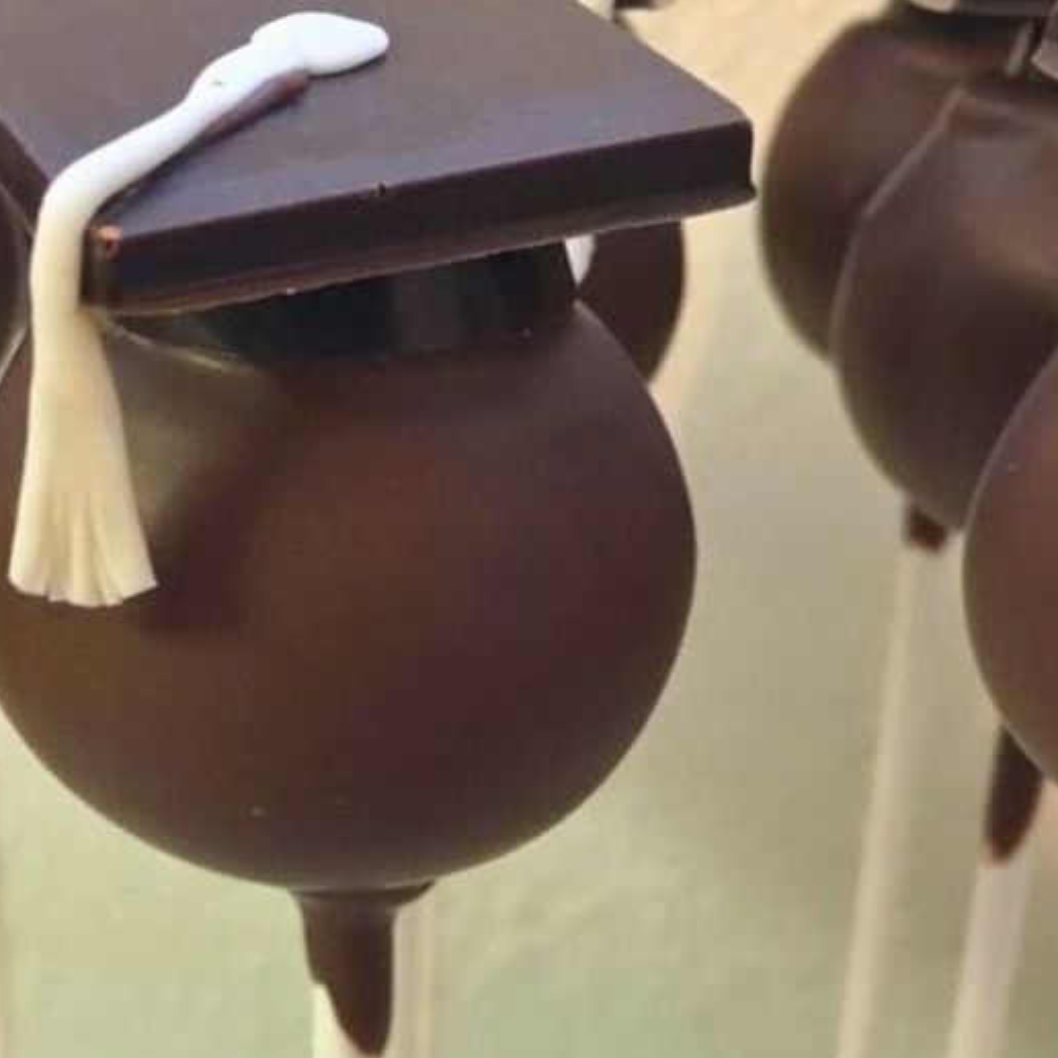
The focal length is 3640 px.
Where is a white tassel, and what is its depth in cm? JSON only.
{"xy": [68, 343], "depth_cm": 19.5}
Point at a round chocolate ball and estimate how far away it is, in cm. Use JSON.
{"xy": [353, 589], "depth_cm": 20.0}
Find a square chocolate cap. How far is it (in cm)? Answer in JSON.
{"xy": [349, 144], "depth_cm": 20.1}
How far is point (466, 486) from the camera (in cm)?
20.2
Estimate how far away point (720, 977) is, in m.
0.381
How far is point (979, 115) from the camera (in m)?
0.253
